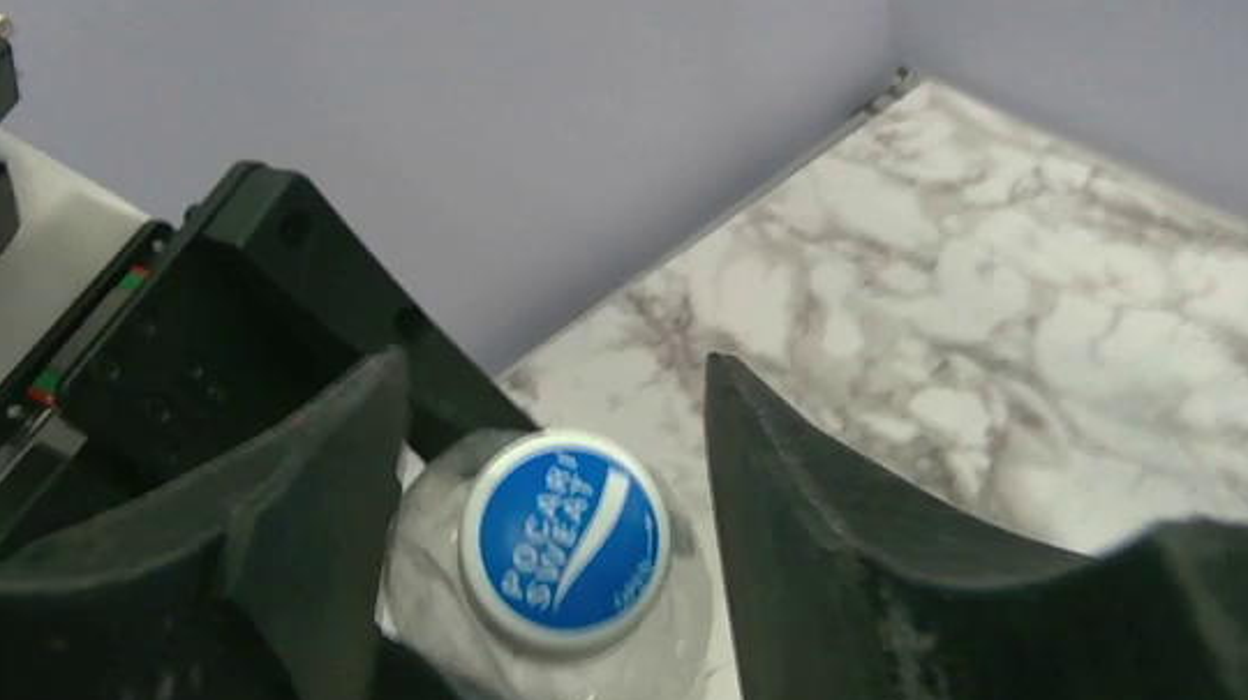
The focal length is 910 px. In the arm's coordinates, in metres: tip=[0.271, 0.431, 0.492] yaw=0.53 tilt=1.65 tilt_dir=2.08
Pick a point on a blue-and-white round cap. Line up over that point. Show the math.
Blue-and-white round cap: pixel (565, 534)
Going straight down, the gripper lands at: (596, 447)
Error right in the picture: about -0.005 m
Error up in the picture: about -0.016 m
Picture right, in the arm's axes = (cos(yaw), sin(yaw)) = (cos(0.53), sin(0.53)) = (0.863, 0.506)
Picture up, in the arm's axes = (-sin(yaw), cos(yaw)) = (-0.506, 0.863)
Move = error right * picture right + error up * picture up = -0.005 * (0.863, 0.506) + (-0.016) * (-0.506, 0.863) = (0.004, -0.016) m
Target = tip + move = (0.271, 0.431) + (0.004, -0.016) = (0.275, 0.415) m
Distance to move = sqrt(0.004^2 + (-0.016)^2) = 0.016 m
Lined up before the move (within 0.02 m)? 0.016 < 0.02, so yes
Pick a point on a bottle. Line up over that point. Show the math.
Bottle: pixel (548, 576)
Going straight down, the gripper lands at: (596, 447)
Error right in the picture: about -0.008 m
Error up in the picture: about -0.023 m
Picture right, in the arm's axes = (cos(yaw), sin(yaw)) = (cos(0.53), sin(0.53)) = (0.863, 0.506)
Picture up, in the arm's axes = (-sin(yaw), cos(yaw)) = (-0.506, 0.863)
Move = error right * picture right + error up * picture up = -0.008 * (0.863, 0.506) + (-0.023) * (-0.506, 0.863) = (0.005, -0.024) m
Target = tip + move = (0.271, 0.431) + (0.005, -0.024) = (0.276, 0.407) m
Distance to move = sqrt(0.005^2 + (-0.024)^2) = 0.025 m
Lined up before the move (within 0.02 m)? 0.025 >= 0.02, so no
